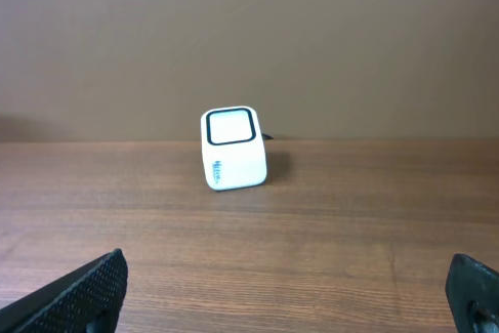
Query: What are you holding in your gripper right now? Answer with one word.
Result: Nothing
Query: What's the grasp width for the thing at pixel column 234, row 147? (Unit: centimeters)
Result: 8.9
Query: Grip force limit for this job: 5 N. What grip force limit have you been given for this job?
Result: My grip force limit is 5 N.
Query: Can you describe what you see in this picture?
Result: A small white device with a dark-outlined panel sits on a brown wooden surface in front of a plain wall, with two dark gripper fingers at the lower corners.
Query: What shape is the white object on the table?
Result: It is roughly rectangular with rounded corners.
